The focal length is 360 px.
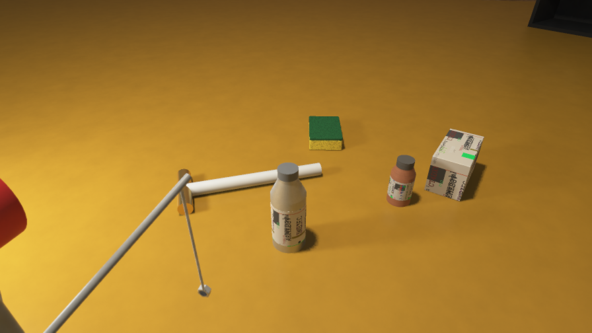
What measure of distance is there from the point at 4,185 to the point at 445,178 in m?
0.626

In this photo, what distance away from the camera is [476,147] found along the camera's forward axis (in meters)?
0.672

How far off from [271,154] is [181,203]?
249mm

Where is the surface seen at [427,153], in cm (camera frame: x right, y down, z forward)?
(29.6, -2.9, 80.0)

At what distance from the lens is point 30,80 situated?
1.189 m

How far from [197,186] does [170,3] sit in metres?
2.263

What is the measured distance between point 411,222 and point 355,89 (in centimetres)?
61.6

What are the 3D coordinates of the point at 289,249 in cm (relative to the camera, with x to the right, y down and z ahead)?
(-1.1, 12.7, 54.7)

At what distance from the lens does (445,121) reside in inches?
36.75

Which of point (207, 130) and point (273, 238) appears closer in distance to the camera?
point (273, 238)

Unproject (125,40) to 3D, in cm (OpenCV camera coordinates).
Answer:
(-78.2, -57.6, 163.0)

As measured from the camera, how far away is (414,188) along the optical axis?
27.20 inches

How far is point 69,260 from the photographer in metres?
0.539

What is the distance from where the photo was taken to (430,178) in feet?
2.194

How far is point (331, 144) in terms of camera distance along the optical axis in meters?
0.802

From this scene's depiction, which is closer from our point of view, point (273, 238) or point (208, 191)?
point (273, 238)

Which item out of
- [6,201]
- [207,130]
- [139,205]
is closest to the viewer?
[6,201]

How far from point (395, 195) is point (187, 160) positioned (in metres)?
0.443

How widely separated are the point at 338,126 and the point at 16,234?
68.4cm

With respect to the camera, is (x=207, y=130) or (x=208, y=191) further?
(x=207, y=130)

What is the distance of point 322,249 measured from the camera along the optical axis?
0.559m

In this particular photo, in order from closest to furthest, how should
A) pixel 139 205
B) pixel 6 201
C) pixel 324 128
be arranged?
pixel 6 201 → pixel 139 205 → pixel 324 128

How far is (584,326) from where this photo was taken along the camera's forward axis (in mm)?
450
